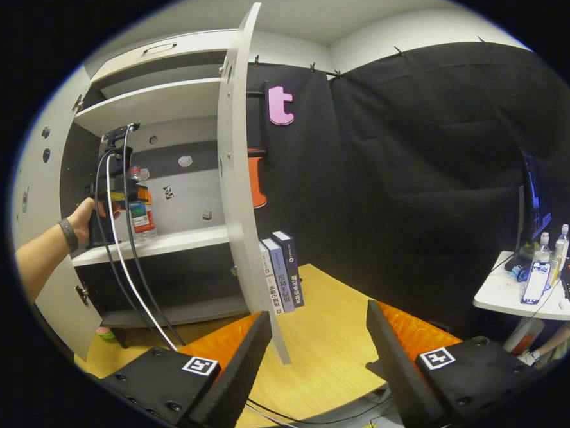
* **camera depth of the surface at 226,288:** 66.5 cm
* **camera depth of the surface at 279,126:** 93.1 cm
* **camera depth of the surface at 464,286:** 63.7 cm
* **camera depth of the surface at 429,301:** 78.4 cm
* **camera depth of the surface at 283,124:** 93.7 cm
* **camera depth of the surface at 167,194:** 64.2 cm
